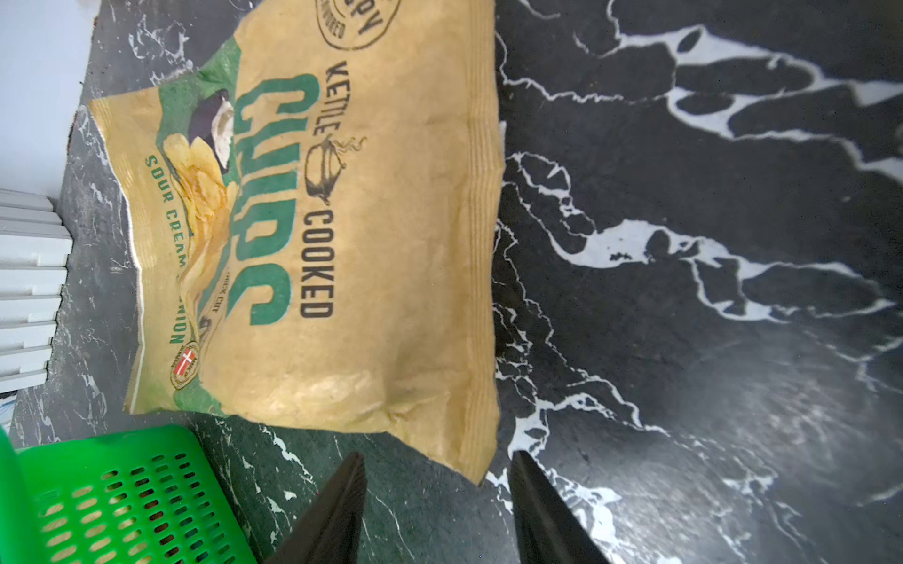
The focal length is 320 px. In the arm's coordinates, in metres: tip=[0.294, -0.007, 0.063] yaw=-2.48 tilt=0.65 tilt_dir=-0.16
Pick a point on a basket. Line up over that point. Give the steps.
Basket: pixel (120, 498)
Spot straight below the gripper: (473, 430)
Gap right in the image: about -0.204 m
Gap up in the image: about -0.067 m
Image right, in the arm's axes = (cos(yaw), sin(yaw)) = (cos(-2.48), sin(-2.48)) = (-0.789, -0.614)
Image up, in the arm's axes = (-sin(yaw), cos(yaw)) = (0.614, -0.789)
Move = gap right * image right + gap up * image up = -0.204 * (-0.789, -0.614) + (-0.067) * (0.614, -0.789) = (0.120, 0.178) m
Goal = tip + move = (0.294, -0.007) + (0.120, 0.178) = (0.414, 0.171) m
Distance to move = sqrt(0.120^2 + 0.178^2) = 0.215 m
Lined up before moving (within 0.02 m)? 0.215 >= 0.02, so no
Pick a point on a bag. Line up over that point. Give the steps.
Bag: pixel (308, 165)
Spot straight below the gripper: (473, 430)
Gap right in the image: about -0.064 m
Gap up in the image: about 0.095 m
Image right, in the arm's axes = (cos(yaw), sin(yaw)) = (cos(-2.48), sin(-2.48)) = (-0.789, -0.614)
Image up, in the arm's axes = (-sin(yaw), cos(yaw)) = (0.614, -0.789)
Move = gap right * image right + gap up * image up = -0.064 * (-0.789, -0.614) + 0.095 * (0.614, -0.789) = (0.109, -0.036) m
Goal = tip + move = (0.294, -0.007) + (0.109, -0.036) = (0.403, -0.043) m
Distance to move = sqrt(0.109^2 + (-0.036)^2) = 0.115 m
Lined up before moving (within 0.02 m)? 0.115 >= 0.02, so no
